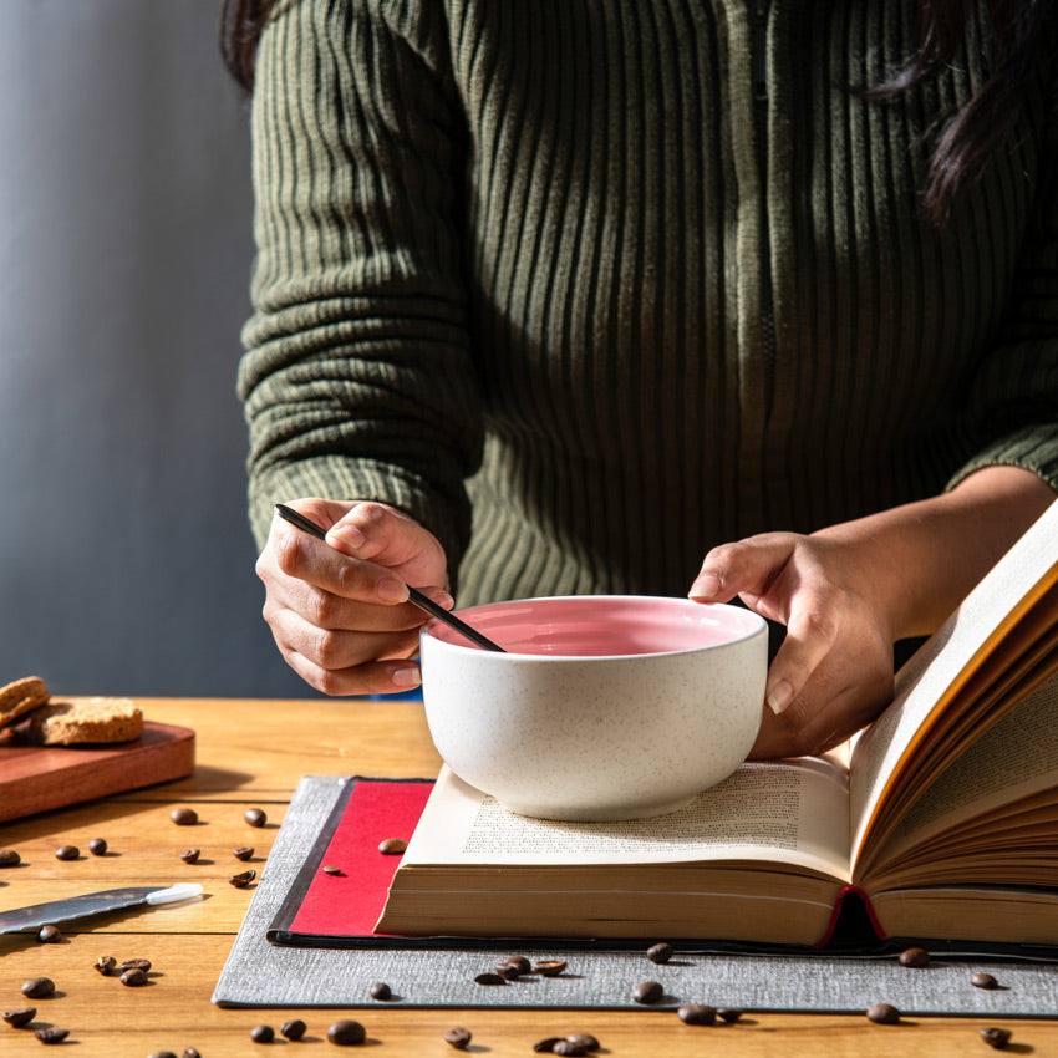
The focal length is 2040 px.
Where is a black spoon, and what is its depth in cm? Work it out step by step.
Position in the image: (412, 593)
Edges: (275, 505), (504, 652)
Size in the image = √((504 - 275)² + (652 - 505)²) = 272 px
Actual size ≈ 11.3 cm
Distance = focal length × actual size / size in the image = 2040 × 11.3 / 272 = 84.8 cm
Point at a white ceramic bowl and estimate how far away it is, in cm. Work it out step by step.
Position in the image: (596, 702)
Edges: (427, 710), (763, 692)
Size in the image = √((763 - 427)² + (710 - 692)²) = 336 px
Actual size ≈ 12.6 cm
Distance = focal length × actual size / size in the image = 2040 × 12.6 / 336 = 76.5 cm
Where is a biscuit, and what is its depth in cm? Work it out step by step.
Position in the image: (85, 722)
Edges: (25, 727), (142, 717)
Size in the image = √((142 - 25)² + (727 - 717)²) = 117 px
Actual size ≈ 5.5 cm
Distance = focal length × actual size / size in the image = 2040 × 5.5 / 117 = 95.9 cm
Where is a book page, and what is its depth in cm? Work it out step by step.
Position in the image: (672, 837)
Edges: (411, 840), (848, 814)
Size in the image = √((848 - 411)² + (840 - 814)²) = 438 px
Actual size ≈ 16.6 cm
Distance = focal length × actual size / size in the image = 2040 × 16.6 / 438 = 77.3 cm
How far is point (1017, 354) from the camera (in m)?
1.113
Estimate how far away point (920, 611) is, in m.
0.965
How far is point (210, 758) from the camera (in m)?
0.996
